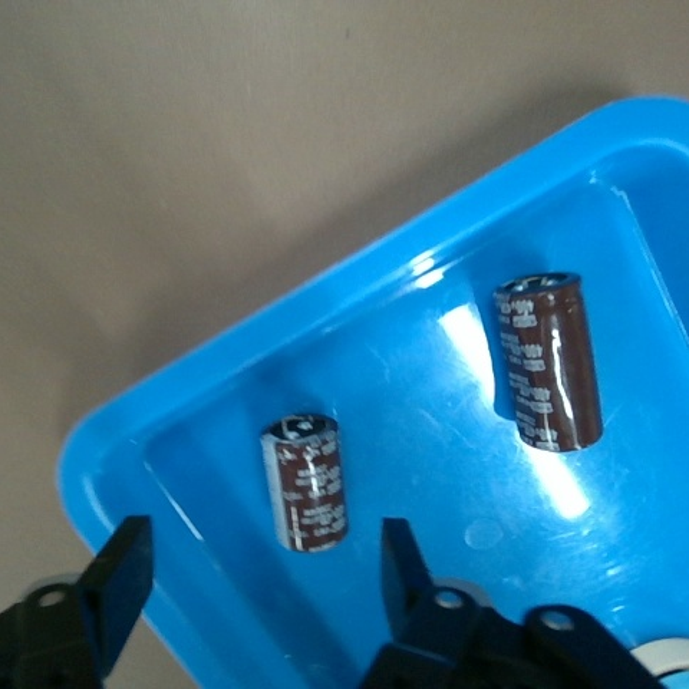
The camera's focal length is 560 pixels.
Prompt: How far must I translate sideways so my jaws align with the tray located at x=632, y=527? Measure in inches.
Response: right: 6.0in

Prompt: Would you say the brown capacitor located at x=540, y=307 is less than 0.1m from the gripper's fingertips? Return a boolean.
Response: false

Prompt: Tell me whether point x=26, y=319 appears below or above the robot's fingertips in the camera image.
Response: above

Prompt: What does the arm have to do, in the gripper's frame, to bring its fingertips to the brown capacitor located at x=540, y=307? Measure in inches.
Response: right: 3.6in, up: 2.9in and forward: 1.2in

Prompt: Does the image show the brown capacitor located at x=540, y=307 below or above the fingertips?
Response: above

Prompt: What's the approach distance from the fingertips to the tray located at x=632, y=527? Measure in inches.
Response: ~2.8in

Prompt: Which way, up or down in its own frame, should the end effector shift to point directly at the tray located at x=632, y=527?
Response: down

